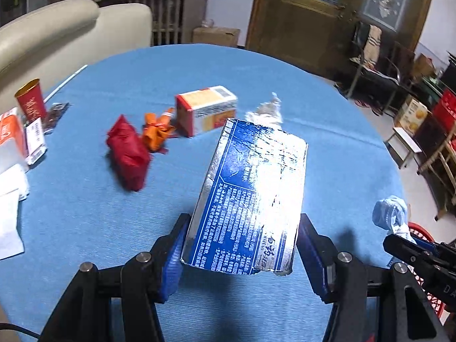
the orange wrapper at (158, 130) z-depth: 10in
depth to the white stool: 53in
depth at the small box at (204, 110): 11in
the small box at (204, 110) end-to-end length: 4in
